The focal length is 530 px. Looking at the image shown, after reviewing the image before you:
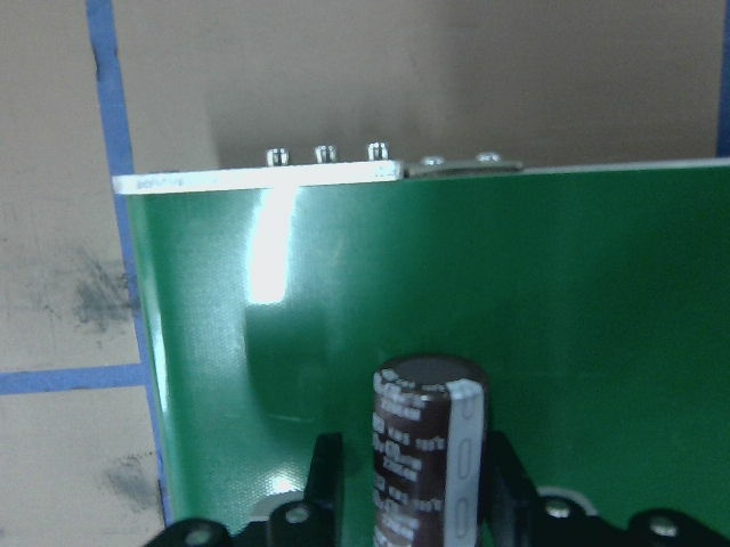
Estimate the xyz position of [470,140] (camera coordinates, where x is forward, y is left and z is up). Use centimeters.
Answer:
(21.0, -4.0, 5.3)

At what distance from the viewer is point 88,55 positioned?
20.6 centimetres

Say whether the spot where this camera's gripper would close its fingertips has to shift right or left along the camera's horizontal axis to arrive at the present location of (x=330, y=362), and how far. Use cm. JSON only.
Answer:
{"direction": "left", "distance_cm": 2.4}

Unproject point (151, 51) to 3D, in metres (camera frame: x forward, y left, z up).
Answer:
(0.205, 0.085, 0.086)

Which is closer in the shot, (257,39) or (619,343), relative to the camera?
(619,343)

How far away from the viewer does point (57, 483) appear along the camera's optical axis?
0.796 ft

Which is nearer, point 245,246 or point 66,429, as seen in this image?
point 245,246

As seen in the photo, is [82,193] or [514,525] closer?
[514,525]

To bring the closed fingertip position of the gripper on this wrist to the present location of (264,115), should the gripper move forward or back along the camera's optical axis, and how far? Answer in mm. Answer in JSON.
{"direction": "forward", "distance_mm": 49}

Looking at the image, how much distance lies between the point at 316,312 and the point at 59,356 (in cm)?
14.5

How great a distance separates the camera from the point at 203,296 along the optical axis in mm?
153

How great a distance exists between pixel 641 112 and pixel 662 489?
0.455 ft

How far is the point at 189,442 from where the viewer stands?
0.161m

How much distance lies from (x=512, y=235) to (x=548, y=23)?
10.3 cm

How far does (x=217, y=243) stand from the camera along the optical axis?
0.150 m

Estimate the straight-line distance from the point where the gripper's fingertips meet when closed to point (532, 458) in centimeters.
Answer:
3.8

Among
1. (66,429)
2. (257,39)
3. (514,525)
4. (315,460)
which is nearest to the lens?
(514,525)

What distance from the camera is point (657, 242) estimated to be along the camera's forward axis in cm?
14.9

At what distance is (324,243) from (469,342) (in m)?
0.051

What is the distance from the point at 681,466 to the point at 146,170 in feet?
0.715

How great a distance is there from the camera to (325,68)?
205mm

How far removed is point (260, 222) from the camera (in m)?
0.149

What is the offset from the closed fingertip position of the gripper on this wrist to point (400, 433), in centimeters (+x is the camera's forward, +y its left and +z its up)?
(-2.7, 0.4, 1.8)

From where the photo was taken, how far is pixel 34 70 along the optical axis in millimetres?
207

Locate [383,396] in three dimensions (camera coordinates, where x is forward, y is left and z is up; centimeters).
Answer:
(13.6, -0.4, -3.2)

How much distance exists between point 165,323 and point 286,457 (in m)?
0.055

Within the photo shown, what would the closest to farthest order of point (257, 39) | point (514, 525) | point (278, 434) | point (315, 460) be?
point (514, 525) < point (315, 460) < point (278, 434) < point (257, 39)
